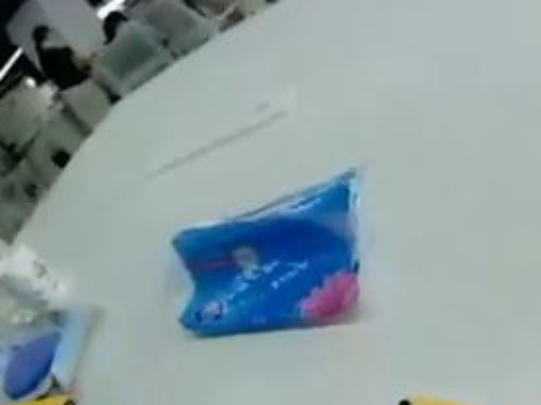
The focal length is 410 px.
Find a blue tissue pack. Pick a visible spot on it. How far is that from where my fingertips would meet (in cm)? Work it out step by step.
Where the fingertips would meet: pixel (261, 388), depth ≈ 12.8 cm
Blue tissue pack: pixel (273, 275), depth ≈ 25.6 cm
Forward = object depth − fingertip depth = 25.6 − 12.8 = 12.8 cm
Right of the fingertips ≈ 1.8 cm
Down from the fingertips ≈ -2.1 cm
Straight-line distance = √(forward² + right² + down²) = √(12.8² + 1.8² + (-2.1)²) = 13.1 cm
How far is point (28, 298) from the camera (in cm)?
43.3
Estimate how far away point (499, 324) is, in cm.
14.8
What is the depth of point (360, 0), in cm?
54.1
